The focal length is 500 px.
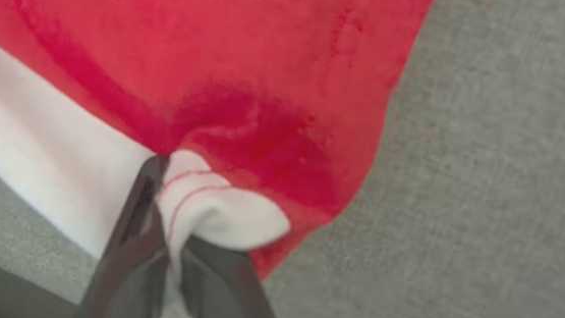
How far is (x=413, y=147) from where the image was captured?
0.485 ft

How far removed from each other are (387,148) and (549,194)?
4.4 centimetres

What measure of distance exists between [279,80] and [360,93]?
23 millimetres

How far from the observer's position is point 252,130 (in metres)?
0.139

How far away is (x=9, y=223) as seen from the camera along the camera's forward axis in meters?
0.151

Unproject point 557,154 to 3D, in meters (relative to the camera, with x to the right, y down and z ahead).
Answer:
(0.073, -0.001, 0.147)

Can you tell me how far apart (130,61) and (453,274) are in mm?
110

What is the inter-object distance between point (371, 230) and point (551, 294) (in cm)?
5.0

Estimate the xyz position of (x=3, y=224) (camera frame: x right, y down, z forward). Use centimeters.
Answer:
(-9.1, 2.2, 15.2)

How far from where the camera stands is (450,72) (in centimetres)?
14.7

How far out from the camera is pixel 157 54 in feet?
0.471

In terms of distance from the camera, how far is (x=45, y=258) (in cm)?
15.1

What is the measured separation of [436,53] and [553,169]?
0.145ft

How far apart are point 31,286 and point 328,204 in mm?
99

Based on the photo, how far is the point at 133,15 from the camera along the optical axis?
0.145m

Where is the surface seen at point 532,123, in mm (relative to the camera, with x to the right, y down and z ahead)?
(67, -10, 147)

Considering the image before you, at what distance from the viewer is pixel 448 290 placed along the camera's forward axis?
149 mm

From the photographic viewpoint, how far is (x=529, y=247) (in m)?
0.148
